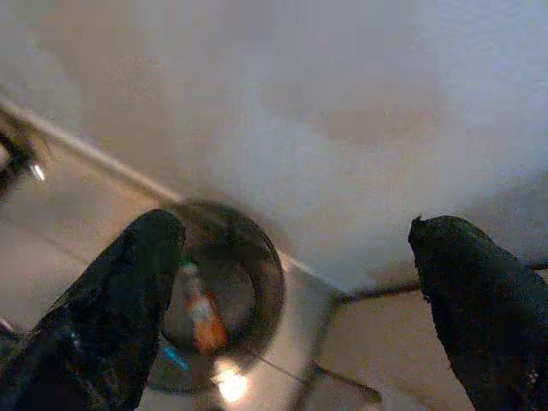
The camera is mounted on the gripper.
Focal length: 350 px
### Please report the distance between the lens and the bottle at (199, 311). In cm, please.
It's 63.1 centimetres away.

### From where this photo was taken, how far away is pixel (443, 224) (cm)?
Pixel (443, 224) sits about 9.0 centimetres away.

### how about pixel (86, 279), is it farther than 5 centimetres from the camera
yes

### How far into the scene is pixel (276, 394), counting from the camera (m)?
Depth: 0.649 metres.

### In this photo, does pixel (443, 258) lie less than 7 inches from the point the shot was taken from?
yes

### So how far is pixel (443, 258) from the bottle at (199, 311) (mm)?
That's roughly 601 millimetres.

